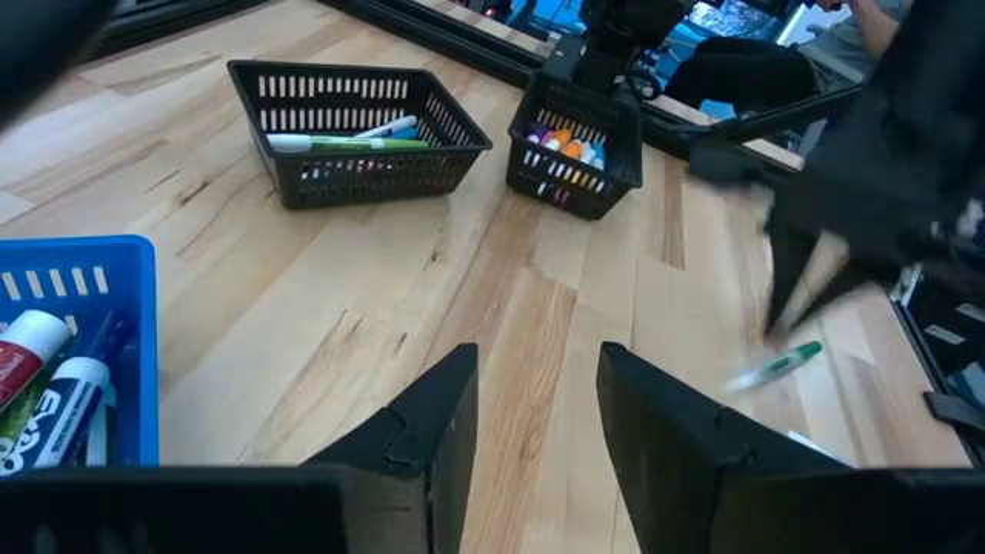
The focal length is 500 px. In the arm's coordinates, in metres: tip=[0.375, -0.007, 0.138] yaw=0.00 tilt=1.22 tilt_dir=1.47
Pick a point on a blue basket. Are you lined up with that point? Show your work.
Blue basket: pixel (73, 277)
Where the gripper would land, going straight down: below the image
Gap right in the image ≈ -0.167 m
Gap up in the image ≈ 0.085 m
Image right, in the arm's axes = (cos(yaw), sin(yaw)) = (cos(0.00), sin(0.00)) = (1.000, 0.000)
Image up, in the arm's axes = (-sin(yaw), cos(yaw)) = (0.000, 1.000)
Move = gap right * image right + gap up * image up = -0.167 * (1.000, 0.000) + 0.085 * (0.000, 1.000) = (-0.167, 0.085) m
New position = tip + move = (0.375, -0.007) + (-0.167, 0.085) = (0.208, 0.078) m
Length of the move = sqrt((-0.167)^2 + 0.085^2) = 0.187 m
Lined up (within 0.02 m)? 0.187 >= 0.02, so no
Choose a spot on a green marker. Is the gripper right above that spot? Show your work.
Green marker: pixel (798, 356)
Where the gripper would land, going straight down: below the image
Gap right in the image ≈ 0.272 m
Gap up in the image ≈ 0.184 m
Image right, in the arm's axes = (cos(yaw), sin(yaw)) = (cos(0.00), sin(0.00)) = (1.000, 0.000)
Image up, in the arm's axes = (-sin(yaw), cos(yaw)) = (0.000, 1.000)
Move = gap right * image right + gap up * image up = 0.272 * (1.000, 0.000) + 0.184 * (0.000, 1.000) = (0.272, 0.184) m
New position = tip + move = (0.375, -0.007) + (0.272, 0.184) = (0.647, 0.177) m
Length of the move = sqrt(0.272^2 + 0.184^2) = 0.328 m
Lined up (within 0.02 m)? 0.328 >= 0.02, so no
